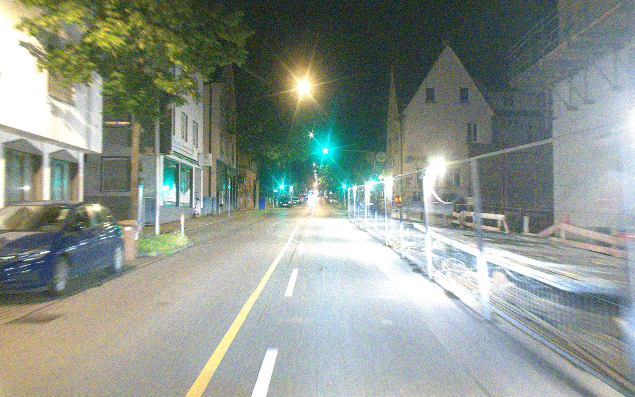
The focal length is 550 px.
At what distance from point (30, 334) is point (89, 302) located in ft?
6.79

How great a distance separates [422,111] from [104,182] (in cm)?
2442

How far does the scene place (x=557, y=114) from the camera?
28168 millimetres

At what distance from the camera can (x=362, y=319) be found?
23.2 feet

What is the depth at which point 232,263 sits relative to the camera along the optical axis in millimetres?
12884

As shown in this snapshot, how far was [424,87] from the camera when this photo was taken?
42.9 m

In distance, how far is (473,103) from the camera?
42.8 m

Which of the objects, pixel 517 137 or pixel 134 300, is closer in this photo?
pixel 134 300

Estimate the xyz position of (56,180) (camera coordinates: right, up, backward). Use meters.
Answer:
(-8.27, 0.54, -17.64)

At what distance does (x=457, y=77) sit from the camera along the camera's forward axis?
42.9 metres

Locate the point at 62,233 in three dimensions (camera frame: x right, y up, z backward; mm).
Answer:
(-4183, -550, -9126)

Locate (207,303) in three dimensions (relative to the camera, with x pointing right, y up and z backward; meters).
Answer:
(-1.62, -1.47, -8.14)

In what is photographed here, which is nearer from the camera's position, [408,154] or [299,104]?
[408,154]

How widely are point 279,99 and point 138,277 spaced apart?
1403 inches

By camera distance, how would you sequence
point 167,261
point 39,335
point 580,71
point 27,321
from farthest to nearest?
point 580,71 > point 167,261 > point 27,321 > point 39,335

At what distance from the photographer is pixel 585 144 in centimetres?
2518

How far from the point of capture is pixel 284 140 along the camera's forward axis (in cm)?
4833

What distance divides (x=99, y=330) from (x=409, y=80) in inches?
1706

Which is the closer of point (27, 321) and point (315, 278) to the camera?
point (27, 321)

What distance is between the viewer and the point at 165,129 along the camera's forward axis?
17999 millimetres

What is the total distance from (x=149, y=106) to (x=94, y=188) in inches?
559

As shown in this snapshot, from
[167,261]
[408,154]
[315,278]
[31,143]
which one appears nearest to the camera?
[315,278]

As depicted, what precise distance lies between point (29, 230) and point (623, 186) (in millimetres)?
21459
